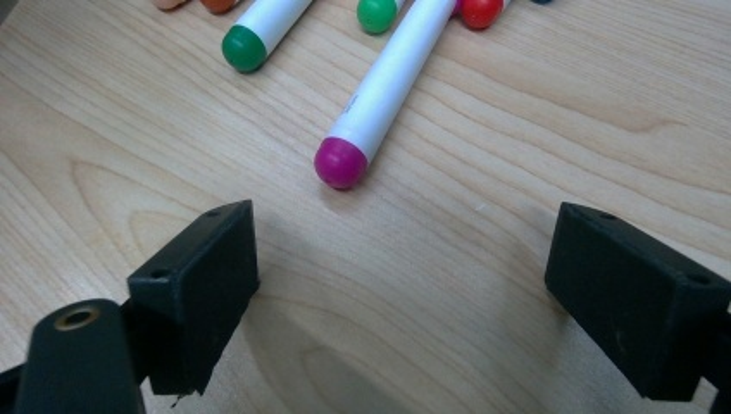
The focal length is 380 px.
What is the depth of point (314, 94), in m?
0.14
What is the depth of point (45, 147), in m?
0.12
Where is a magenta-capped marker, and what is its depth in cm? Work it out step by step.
Position in the image: (380, 95)
Edges: (365, 78), (404, 99)
Apparent span = √((404 − 365)² + (99 − 78)²) = 44 px
Physical span ≈ 1.4 cm
Depth = focal length × physical span / apparent span = 380 × 1.4 / 44 = 12.1 cm
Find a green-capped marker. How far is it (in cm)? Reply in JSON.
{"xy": [261, 28], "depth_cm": 13.2}
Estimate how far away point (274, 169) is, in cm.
12.0
